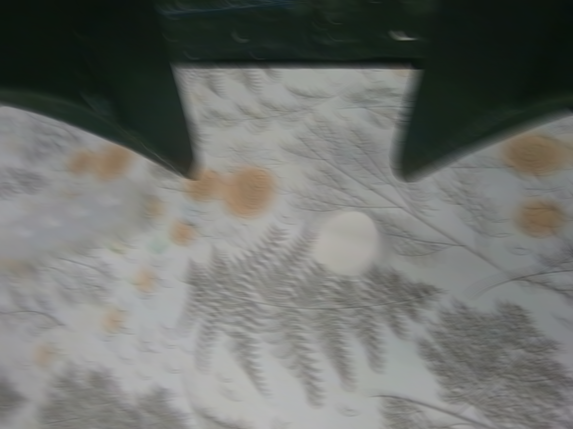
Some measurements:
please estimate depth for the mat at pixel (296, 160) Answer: ~0.246 m
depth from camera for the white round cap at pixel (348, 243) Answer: ~0.196 m
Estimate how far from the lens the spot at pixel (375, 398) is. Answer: ~0.174 m
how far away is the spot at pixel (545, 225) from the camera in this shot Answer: ~0.179 m
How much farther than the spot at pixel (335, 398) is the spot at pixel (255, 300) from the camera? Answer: ~0.036 m
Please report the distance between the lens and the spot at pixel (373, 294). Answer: ~0.194 m
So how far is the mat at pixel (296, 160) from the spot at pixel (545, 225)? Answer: ~0.150 m
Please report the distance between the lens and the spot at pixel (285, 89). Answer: ~0.276 m
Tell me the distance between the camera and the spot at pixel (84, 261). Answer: ~0.277 m
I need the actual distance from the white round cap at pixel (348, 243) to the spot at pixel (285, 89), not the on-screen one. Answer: ~0.144 m
